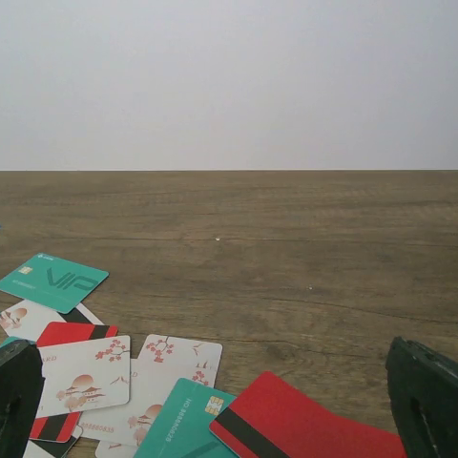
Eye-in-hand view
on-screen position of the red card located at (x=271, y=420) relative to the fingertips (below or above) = below
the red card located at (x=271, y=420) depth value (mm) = 207
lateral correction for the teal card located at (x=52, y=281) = left
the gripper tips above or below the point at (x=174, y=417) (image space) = above
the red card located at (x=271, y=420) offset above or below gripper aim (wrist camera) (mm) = down 113
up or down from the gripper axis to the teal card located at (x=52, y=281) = down
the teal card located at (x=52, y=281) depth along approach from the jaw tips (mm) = 197
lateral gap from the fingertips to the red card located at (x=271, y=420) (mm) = right 33
